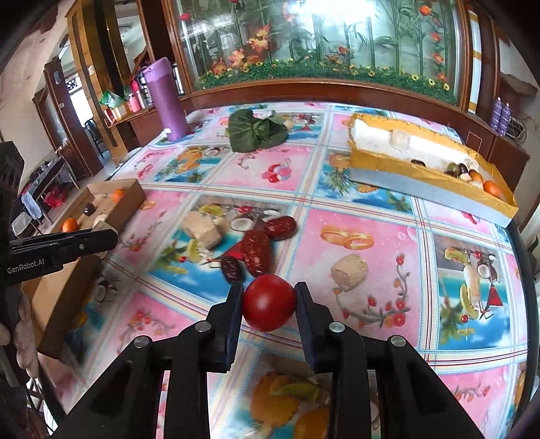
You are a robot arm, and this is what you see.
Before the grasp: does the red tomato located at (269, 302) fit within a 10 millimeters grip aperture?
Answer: Nope.
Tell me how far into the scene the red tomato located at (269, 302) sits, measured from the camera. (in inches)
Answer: 3.9 inches.
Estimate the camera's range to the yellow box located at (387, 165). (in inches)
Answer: 7.7 inches.
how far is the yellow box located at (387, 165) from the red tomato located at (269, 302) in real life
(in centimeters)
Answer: 20.0 centimeters.
